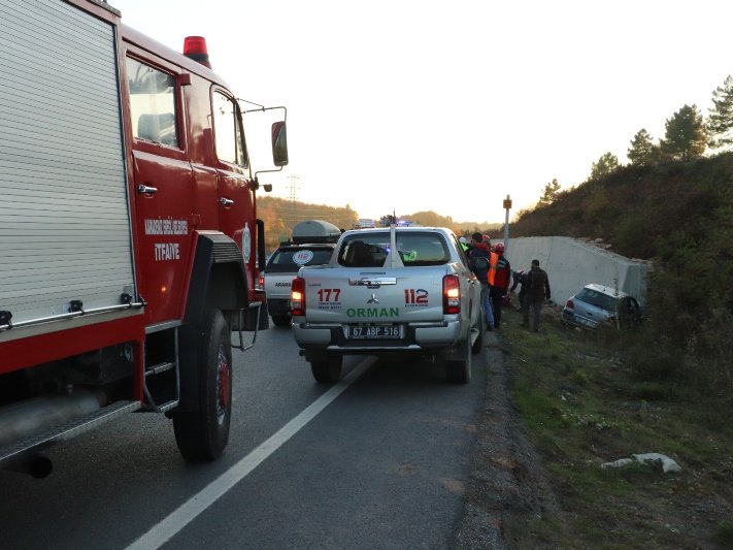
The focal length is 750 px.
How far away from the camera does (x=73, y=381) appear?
4.29 m

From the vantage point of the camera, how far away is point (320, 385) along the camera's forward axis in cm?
904

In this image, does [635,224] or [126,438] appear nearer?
[126,438]

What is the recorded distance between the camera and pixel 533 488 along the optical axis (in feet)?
18.2

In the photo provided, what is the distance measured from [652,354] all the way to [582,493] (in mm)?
7912

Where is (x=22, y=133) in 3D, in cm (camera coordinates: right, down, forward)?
(-160, -66, 351)

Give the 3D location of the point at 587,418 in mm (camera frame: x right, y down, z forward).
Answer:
(2413, 1568, 8227)

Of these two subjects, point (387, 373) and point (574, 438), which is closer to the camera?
point (574, 438)

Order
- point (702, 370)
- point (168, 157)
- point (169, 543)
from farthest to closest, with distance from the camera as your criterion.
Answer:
point (702, 370) → point (168, 157) → point (169, 543)

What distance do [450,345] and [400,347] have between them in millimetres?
553

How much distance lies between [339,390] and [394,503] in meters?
3.90

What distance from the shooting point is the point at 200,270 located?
17.8 ft

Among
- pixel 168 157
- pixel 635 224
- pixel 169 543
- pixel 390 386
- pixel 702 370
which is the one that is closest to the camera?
pixel 169 543

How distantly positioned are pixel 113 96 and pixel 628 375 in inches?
409

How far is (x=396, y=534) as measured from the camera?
437cm

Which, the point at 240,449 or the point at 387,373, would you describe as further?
the point at 387,373

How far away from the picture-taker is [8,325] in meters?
3.28

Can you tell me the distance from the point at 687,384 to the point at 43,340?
34.1ft

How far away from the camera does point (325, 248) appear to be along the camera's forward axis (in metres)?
15.1

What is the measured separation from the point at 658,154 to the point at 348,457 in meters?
66.2

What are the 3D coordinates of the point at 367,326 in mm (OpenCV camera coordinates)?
(11, 570, 8336)

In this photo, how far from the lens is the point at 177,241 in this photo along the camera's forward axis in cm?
520

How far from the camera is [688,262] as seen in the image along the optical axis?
61.3ft
